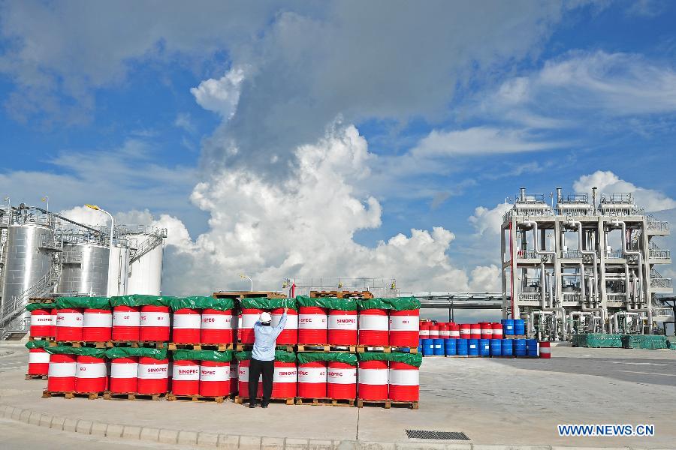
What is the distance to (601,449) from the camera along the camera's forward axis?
839 cm

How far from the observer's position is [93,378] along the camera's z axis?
12.4 meters

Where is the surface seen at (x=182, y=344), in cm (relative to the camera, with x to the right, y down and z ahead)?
(-328, 253, 1232)

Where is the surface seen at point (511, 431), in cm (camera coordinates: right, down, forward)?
(284, 340, 958)

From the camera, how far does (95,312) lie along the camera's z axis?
12742 millimetres

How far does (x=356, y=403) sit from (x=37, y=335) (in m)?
9.42

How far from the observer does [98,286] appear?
161ft

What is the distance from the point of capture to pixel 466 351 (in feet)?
108

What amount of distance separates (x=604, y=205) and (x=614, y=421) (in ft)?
180

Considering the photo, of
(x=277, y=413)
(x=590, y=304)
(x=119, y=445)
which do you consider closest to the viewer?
(x=119, y=445)

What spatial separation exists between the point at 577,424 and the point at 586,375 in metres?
12.1

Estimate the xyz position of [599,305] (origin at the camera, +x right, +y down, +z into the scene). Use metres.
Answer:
(25.74, 7.94, 57.38)

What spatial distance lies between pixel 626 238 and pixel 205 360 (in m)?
58.5

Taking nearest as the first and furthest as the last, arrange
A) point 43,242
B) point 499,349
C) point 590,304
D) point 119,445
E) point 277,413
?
1. point 119,445
2. point 277,413
3. point 499,349
4. point 43,242
5. point 590,304

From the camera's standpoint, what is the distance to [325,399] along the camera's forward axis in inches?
468

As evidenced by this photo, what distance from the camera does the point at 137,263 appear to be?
182ft

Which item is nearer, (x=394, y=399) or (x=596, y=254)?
(x=394, y=399)

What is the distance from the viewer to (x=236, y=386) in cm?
1238

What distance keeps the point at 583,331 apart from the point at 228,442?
54280mm

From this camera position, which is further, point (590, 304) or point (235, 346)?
point (590, 304)

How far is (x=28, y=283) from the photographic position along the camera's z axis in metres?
45.2

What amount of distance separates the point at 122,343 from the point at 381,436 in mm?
6511

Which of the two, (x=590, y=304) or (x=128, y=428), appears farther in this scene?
(x=590, y=304)
